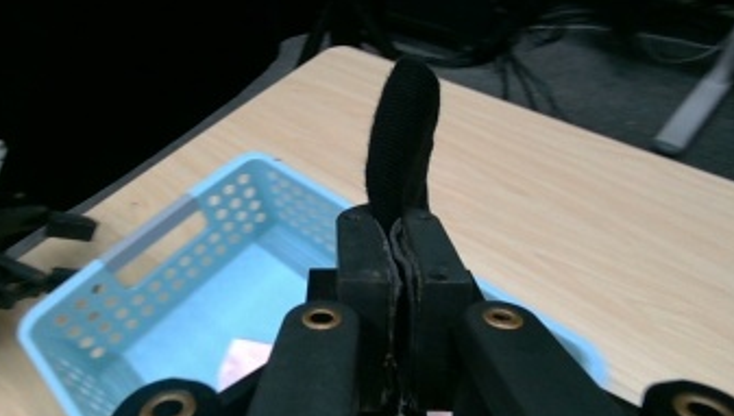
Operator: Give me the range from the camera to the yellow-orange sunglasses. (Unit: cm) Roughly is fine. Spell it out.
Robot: Can't see any yellow-orange sunglasses
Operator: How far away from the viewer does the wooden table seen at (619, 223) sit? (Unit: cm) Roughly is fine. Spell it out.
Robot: Forty-one centimetres
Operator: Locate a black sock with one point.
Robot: (401, 138)
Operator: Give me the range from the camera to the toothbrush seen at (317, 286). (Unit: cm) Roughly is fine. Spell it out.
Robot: No toothbrush in this image
